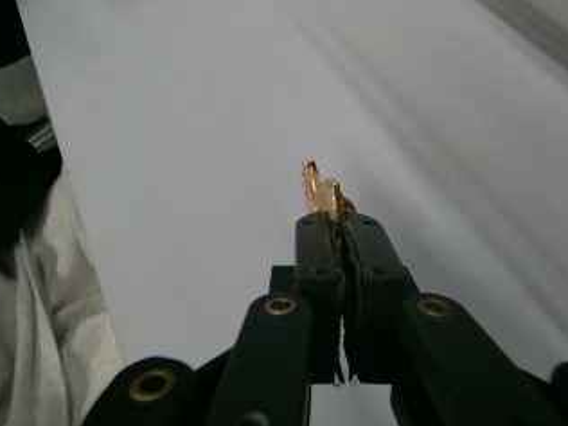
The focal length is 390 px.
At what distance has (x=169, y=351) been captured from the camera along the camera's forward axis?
0.170m

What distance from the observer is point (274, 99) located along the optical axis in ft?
0.646

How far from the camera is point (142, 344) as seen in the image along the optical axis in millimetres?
176

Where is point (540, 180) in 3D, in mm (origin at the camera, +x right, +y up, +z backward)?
(95, 12, -141)

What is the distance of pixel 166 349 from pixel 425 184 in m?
0.130

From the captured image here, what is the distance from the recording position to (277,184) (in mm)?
180

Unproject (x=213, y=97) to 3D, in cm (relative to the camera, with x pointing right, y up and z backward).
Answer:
(-3.8, 6.2, -21.2)

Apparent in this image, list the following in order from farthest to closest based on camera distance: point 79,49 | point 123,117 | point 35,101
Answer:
point 35,101, point 79,49, point 123,117

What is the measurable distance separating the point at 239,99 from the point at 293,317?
0.160 m

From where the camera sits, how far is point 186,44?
234mm

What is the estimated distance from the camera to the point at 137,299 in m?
0.185

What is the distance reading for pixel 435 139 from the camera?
0.527 feet

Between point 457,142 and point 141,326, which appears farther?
point 141,326

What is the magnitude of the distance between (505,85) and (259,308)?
0.148 metres

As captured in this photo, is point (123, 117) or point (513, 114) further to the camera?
point (123, 117)

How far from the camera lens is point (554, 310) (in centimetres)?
12.6

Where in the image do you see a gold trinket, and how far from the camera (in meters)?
(320, 191), 0.112 meters

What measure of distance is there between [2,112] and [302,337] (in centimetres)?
180.8
